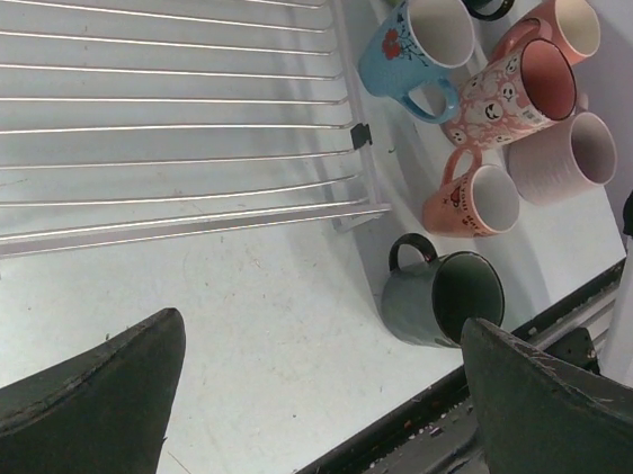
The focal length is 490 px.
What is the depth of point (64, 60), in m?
0.38
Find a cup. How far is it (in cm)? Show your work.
Pixel: (408, 70)
Opposite edges: (369, 42), (461, 65)
Size in the image = √((461 − 369)² + (65 − 42)²) = 95 px
Physical size ≈ 9.5 cm
Depth = focal length × physical size / size in the image = 490 × 9.5 / 95 = 49.0 cm
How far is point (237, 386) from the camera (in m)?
0.42
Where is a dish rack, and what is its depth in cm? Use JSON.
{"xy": [155, 118], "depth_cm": 41.4}
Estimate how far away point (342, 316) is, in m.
0.48
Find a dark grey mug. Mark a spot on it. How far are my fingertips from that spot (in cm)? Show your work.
Where the fingertips would meet: at (320, 329), depth ≈ 14.9 cm
Dark grey mug: at (424, 310), depth ≈ 43.5 cm
Forward = object depth − fingertip depth = 43.5 − 14.9 = 28.6 cm
Right of the fingertips ≈ 9.0 cm
Down from the fingertips ≈ 1.7 cm
Total distance = √(forward² + right² + down²) = √(28.6² + 9.0² + 1.7²) = 30.0 cm
